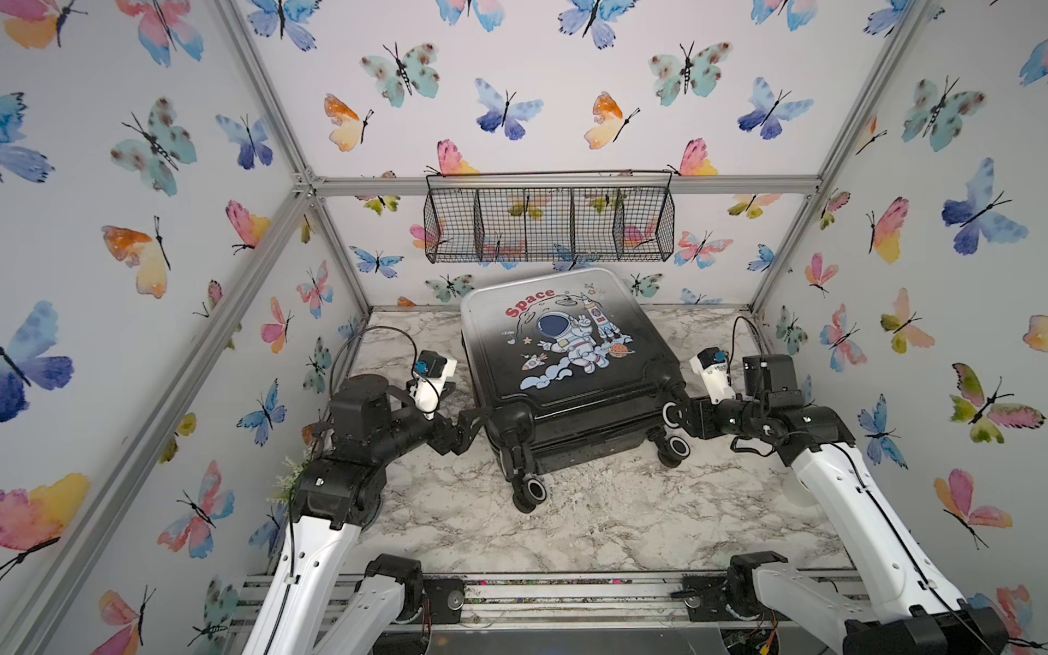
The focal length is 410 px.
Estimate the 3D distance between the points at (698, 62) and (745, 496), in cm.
87.8
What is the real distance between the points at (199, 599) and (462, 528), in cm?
43.6
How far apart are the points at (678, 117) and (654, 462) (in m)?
0.742
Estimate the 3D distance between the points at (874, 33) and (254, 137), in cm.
118.2
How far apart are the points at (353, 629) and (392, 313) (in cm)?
85.5
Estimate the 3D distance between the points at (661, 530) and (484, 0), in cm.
104.5
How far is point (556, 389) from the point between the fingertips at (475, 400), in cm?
15.9
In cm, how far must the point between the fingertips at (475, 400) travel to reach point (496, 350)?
15.9
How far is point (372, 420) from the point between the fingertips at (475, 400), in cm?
20.1
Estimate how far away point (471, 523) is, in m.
0.846
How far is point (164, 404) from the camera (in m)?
0.563
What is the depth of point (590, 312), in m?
0.893
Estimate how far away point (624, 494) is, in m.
0.879
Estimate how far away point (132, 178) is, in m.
0.595
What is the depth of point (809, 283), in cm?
103.0
